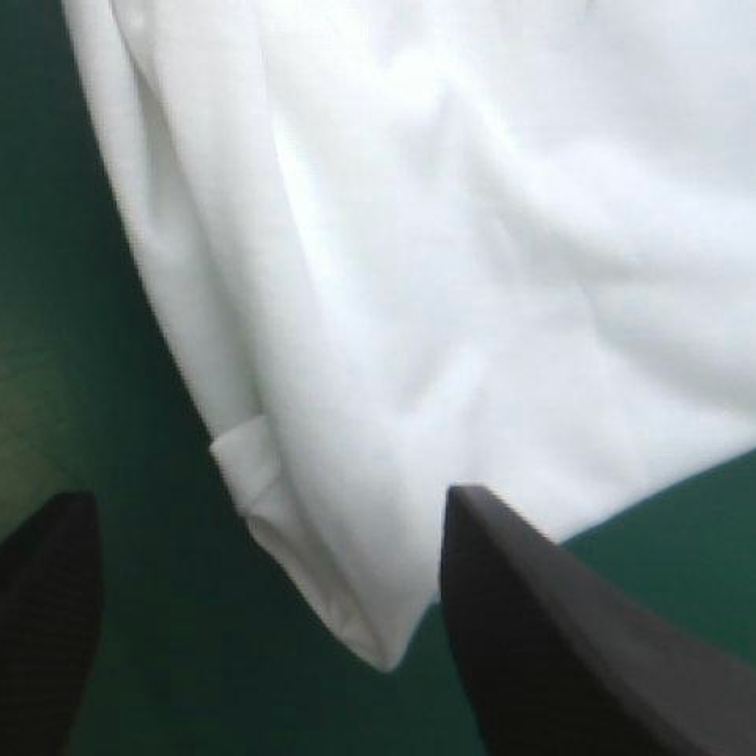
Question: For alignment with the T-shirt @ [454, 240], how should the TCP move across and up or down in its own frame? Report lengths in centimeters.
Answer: 3.8 centimetres right, 3.4 centimetres up

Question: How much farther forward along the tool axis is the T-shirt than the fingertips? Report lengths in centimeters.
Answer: approx. 5.7 centimetres

